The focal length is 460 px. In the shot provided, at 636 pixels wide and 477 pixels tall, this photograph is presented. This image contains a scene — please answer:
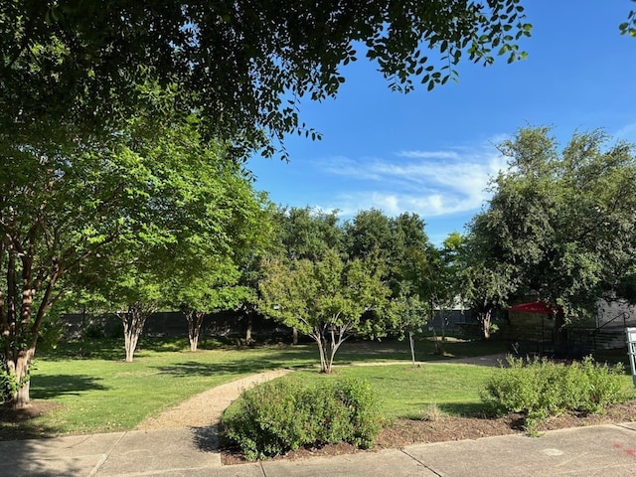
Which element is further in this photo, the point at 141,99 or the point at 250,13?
the point at 141,99

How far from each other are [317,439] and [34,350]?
22.4ft

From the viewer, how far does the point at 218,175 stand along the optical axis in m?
8.41

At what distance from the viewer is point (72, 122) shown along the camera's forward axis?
5.08 metres

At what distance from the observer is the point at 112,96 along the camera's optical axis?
4.59 metres

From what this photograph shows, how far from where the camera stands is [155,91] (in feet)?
17.5

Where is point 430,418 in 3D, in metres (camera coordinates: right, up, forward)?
(1.53, -2.44, 6.19)

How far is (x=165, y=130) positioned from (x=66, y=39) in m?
2.90

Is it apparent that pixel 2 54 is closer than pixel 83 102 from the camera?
Yes

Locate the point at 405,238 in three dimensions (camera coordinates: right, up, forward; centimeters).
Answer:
(657, -4, 3416)

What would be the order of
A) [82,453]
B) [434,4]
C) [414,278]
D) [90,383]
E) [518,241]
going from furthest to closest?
[414,278] → [518,241] → [90,383] → [82,453] → [434,4]

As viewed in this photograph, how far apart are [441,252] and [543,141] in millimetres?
7119

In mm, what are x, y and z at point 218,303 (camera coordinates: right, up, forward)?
(-5286, -3445, 24219)

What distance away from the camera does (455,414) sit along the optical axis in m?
6.62

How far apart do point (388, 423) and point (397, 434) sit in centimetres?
32

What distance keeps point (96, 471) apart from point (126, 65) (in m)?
4.10

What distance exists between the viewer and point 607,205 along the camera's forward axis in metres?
17.5

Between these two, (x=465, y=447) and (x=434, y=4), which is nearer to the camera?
(x=434, y=4)

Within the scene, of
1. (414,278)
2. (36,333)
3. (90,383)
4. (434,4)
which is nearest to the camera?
(434,4)

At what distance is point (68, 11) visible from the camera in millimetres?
2611

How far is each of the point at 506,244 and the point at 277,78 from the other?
15.7 metres

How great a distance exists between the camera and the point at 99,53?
416cm

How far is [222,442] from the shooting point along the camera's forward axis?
5695mm
